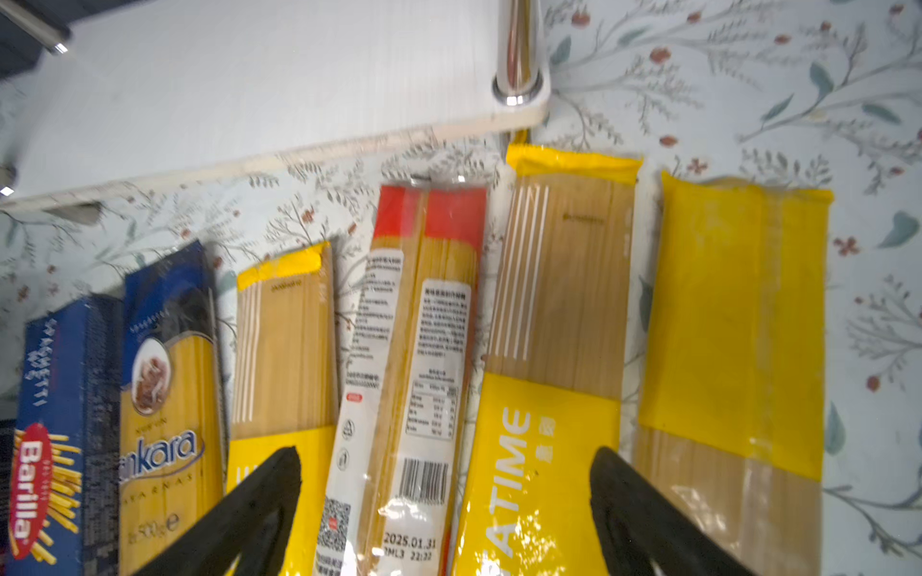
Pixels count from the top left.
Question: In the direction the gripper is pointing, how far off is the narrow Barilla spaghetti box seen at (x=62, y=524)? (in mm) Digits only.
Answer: 69

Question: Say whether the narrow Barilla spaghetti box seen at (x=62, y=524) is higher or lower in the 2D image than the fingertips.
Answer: lower

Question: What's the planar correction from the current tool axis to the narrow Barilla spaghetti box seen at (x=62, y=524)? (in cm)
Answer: left: 26.4 / down: 15.6

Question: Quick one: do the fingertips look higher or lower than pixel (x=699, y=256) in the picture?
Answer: lower

